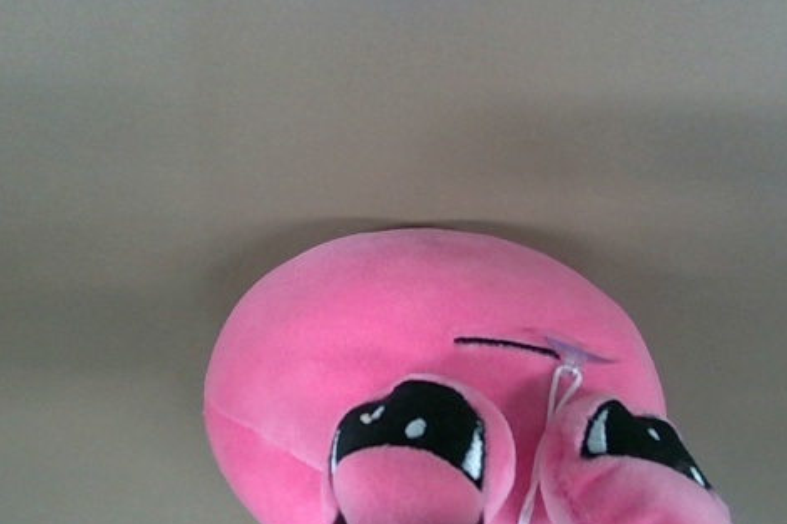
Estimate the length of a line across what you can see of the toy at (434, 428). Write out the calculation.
True span: about 15.6 cm
Edge pixels: (215, 452), (663, 404)
Span in the image = sqrt((663 - 215)^2 + (452 - 404)^2) = 451 px
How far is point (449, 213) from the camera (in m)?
0.298
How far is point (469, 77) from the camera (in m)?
0.274
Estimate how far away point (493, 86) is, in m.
0.276
